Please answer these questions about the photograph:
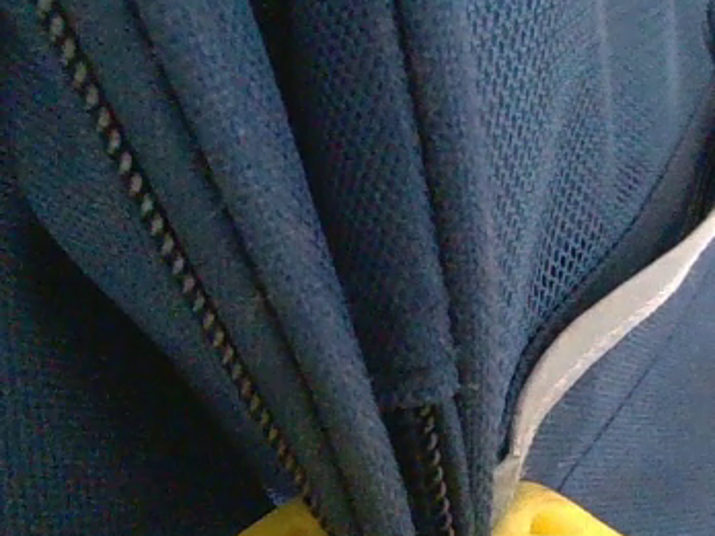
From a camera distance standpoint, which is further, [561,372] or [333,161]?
[561,372]

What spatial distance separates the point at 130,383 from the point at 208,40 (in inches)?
1.81

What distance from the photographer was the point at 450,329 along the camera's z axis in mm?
69

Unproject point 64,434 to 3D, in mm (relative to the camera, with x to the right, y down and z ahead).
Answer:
(-32, 18, 91)

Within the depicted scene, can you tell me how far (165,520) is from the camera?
0.10 meters

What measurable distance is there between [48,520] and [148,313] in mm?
33

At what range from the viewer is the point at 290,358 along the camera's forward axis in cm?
6.8

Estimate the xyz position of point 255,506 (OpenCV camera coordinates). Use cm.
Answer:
(-1.2, 2.8, 9.7)

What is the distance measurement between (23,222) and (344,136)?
0.129 feet

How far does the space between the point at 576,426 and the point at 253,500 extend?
0.05 metres

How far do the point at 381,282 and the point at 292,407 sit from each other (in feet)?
0.04

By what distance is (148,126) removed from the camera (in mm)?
61

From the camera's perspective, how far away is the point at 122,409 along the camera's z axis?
0.302 ft

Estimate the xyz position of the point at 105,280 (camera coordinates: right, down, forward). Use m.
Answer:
(-0.023, 0.001, 0.077)

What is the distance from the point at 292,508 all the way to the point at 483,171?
0.04m

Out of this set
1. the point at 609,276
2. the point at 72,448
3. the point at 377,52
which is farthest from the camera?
the point at 609,276

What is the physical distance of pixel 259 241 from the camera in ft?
0.21

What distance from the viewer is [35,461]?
90 mm

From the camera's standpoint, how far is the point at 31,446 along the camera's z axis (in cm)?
9.0

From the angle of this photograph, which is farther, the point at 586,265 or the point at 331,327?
the point at 586,265

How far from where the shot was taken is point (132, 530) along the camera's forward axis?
0.10m

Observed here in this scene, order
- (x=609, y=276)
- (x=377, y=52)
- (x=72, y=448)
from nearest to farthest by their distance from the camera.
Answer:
1. (x=377, y=52)
2. (x=72, y=448)
3. (x=609, y=276)

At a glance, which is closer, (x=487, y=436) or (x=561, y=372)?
(x=487, y=436)
